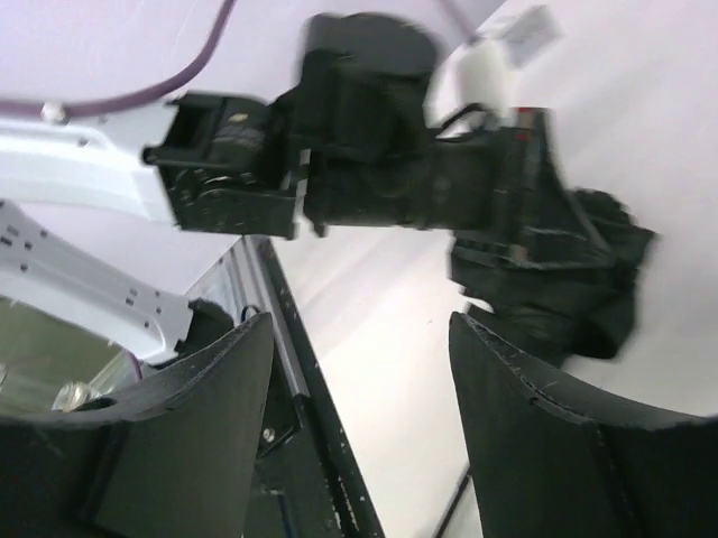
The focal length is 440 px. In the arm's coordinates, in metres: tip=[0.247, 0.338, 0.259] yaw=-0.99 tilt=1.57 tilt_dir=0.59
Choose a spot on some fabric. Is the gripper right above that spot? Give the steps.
Fabric: pixel (594, 276)
Going straight down, the gripper lands at: (577, 477)
Error right in the picture ~ 0.063 m
Error up in the picture ~ 0.103 m
Picture right, in the arm's axes = (cos(yaw), sin(yaw)) = (cos(-0.99), sin(-0.99)) = (0.549, -0.836)
Picture up, in the arm's axes = (-sin(yaw), cos(yaw)) = (0.836, 0.549)
Move = error right * picture right + error up * picture up = 0.063 * (0.549, -0.836) + 0.103 * (0.836, 0.549) = (0.121, 0.004) m
Goal = tip + move = (0.247, 0.338) + (0.121, 0.004) = (0.368, 0.342) m
Length of the move = sqrt(0.121**2 + 0.004**2) = 0.121 m
Lined up (within 0.02 m)? 0.121 >= 0.02, so no
